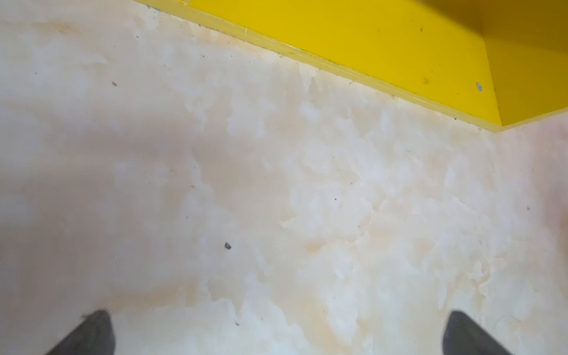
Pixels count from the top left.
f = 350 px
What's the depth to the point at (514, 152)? 39.1 cm
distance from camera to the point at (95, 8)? 17.5 cm
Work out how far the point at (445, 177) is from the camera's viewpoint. 31.2 cm
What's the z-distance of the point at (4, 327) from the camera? 13.9 cm
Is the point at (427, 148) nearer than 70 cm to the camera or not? yes
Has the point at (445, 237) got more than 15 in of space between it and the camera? no
